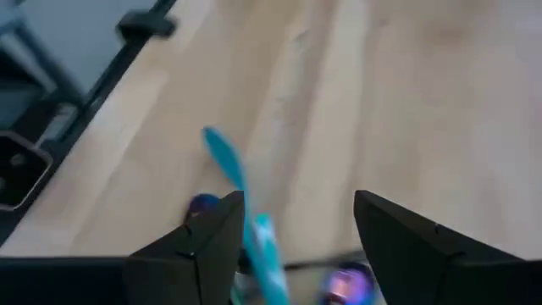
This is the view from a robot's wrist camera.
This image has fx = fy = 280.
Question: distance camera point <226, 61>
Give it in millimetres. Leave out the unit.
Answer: 263

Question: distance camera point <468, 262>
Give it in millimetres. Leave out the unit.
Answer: 54

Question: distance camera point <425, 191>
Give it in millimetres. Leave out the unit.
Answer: 205

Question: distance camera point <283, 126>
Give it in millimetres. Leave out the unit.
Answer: 230

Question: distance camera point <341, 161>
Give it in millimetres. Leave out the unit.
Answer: 216

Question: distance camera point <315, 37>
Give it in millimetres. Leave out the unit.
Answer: 281

